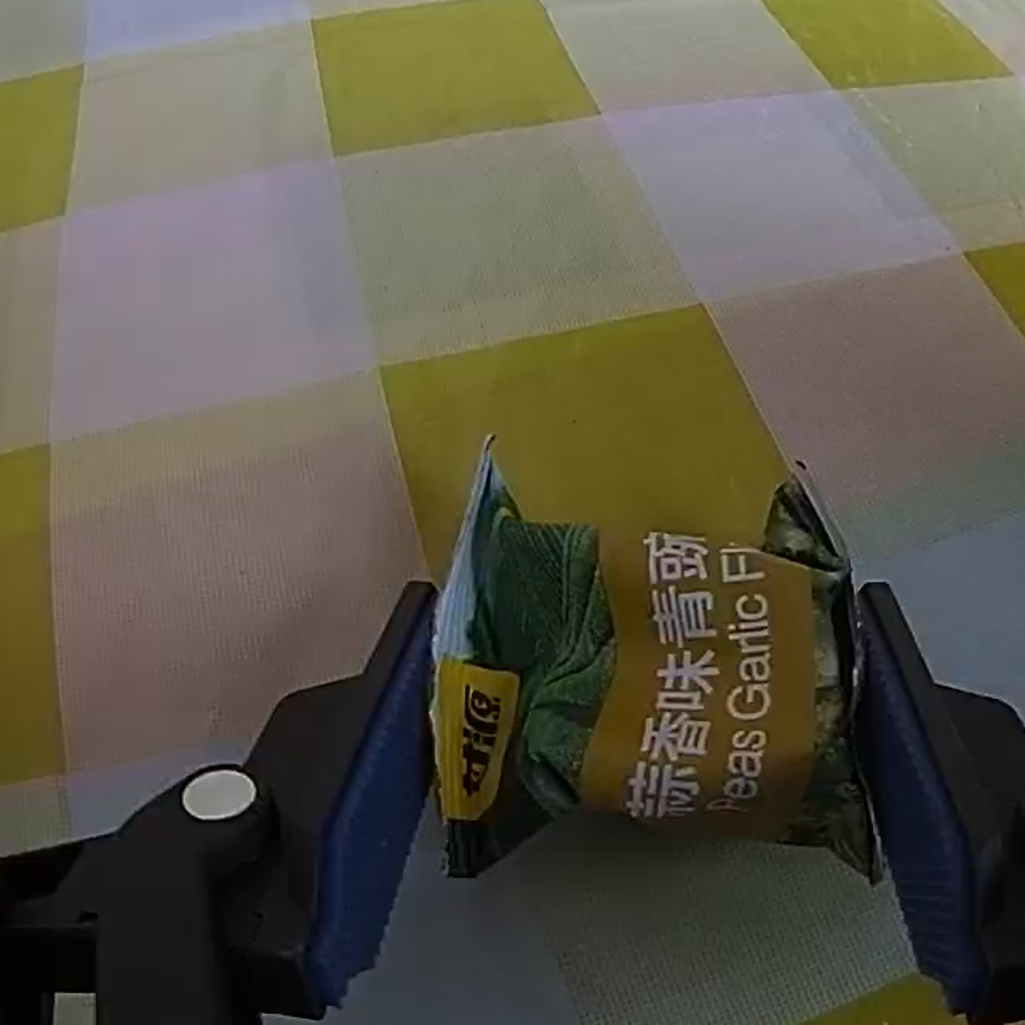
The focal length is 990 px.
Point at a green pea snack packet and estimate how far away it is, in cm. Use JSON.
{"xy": [667, 678], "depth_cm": 10.4}
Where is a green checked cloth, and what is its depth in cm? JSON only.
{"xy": [127, 8], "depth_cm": 21.0}
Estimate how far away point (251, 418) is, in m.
0.146
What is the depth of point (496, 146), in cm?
19.3
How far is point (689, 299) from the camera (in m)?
0.172
